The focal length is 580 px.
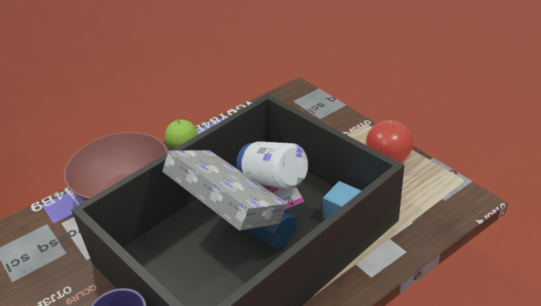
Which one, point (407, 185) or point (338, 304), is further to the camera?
point (407, 185)

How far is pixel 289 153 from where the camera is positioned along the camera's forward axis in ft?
2.820

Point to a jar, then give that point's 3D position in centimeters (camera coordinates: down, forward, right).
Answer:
(274, 164), at (1.6, 84.9, 0.5)

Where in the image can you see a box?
(224, 189)

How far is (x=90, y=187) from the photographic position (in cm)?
105.3

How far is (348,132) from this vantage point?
114.9cm

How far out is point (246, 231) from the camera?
3.137 ft

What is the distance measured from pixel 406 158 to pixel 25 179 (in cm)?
151.4

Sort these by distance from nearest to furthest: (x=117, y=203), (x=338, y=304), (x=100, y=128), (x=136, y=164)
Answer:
(x=338, y=304), (x=117, y=203), (x=136, y=164), (x=100, y=128)

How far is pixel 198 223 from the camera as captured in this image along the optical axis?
0.978 meters

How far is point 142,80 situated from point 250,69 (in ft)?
1.541

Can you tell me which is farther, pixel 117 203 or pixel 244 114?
pixel 244 114

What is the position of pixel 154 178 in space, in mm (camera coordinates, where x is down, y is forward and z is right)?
(40, 930, -186)

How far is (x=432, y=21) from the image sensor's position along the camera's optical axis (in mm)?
2771

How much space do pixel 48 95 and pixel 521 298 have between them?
197.3cm

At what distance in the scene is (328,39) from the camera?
2704 mm

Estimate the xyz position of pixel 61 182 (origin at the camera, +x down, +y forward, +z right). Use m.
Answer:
(0.101, 2.039, -0.730)

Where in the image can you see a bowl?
(110,161)

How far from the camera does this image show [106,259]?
0.839 meters

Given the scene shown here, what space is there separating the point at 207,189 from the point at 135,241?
198mm
